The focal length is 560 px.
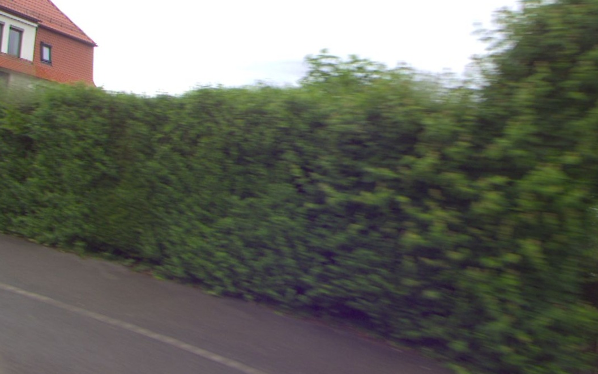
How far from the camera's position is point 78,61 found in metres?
35.1

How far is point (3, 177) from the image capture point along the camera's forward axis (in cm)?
860

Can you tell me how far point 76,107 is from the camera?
7.82 m

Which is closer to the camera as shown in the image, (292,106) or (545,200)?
(545,200)

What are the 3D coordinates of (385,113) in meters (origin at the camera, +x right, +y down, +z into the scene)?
(0.88, -0.72, 5.76)

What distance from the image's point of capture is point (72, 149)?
777cm

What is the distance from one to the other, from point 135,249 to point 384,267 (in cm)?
349

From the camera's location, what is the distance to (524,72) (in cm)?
522

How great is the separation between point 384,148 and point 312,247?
50.6 inches

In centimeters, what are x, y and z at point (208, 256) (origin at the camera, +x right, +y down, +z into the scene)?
(-110, 81, 677)

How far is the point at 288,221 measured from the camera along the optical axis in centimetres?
610

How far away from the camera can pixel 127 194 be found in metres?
7.38

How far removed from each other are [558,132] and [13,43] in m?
33.3

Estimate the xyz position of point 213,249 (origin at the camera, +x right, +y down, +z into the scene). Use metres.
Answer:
(-1.03, 0.72, 6.67)

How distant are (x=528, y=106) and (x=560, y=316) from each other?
5.80 ft

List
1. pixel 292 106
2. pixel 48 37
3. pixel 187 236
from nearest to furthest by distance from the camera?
pixel 292 106, pixel 187 236, pixel 48 37

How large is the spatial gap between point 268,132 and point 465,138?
7.30ft

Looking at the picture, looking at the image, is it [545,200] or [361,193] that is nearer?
[545,200]

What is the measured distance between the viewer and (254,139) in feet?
21.3

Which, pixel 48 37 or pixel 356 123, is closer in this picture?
pixel 356 123

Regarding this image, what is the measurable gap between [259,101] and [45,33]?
3114cm

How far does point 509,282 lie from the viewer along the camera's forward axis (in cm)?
498

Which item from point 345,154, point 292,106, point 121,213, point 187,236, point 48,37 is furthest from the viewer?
point 48,37
